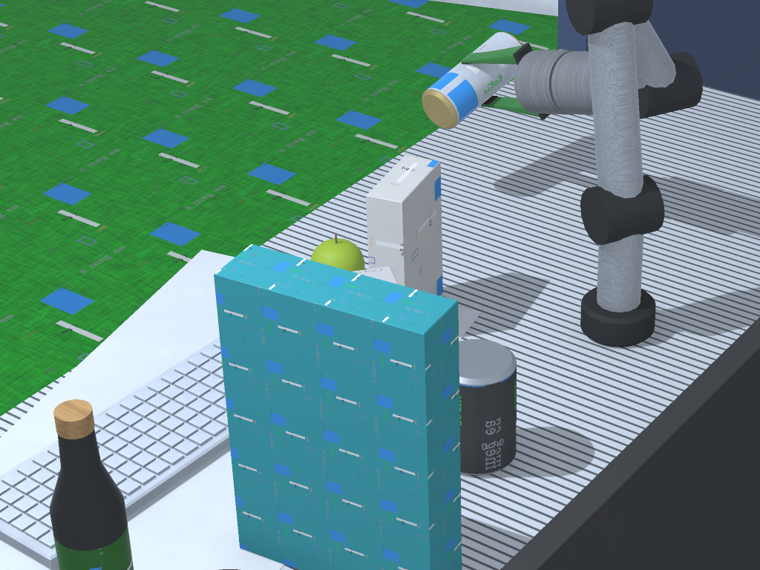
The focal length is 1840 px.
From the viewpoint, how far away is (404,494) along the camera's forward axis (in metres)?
1.498

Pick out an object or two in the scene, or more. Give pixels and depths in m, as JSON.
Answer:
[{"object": "can", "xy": [468, 84], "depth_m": 2.081}]

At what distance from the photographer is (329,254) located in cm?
197.7

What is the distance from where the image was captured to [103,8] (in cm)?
486.4

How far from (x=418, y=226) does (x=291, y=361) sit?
1.372 feet

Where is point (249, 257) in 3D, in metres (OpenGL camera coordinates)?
(-0.108, 0.023, -1.511)

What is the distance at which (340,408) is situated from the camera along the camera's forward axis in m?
1.489

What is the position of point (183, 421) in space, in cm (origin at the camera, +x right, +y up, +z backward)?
(-19.0, -13.3, -178.1)

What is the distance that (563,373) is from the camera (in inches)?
73.23

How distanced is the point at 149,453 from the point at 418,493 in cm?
35.6

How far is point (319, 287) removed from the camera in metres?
1.467

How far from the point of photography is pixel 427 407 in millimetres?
1441

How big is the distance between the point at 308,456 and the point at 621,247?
1.549 ft

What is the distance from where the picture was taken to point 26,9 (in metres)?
4.877

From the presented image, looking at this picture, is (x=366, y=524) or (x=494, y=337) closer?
(x=366, y=524)

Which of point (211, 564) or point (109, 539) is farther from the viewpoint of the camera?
point (211, 564)

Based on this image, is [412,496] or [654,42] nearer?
[412,496]

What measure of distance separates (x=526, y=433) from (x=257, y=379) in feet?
1.167
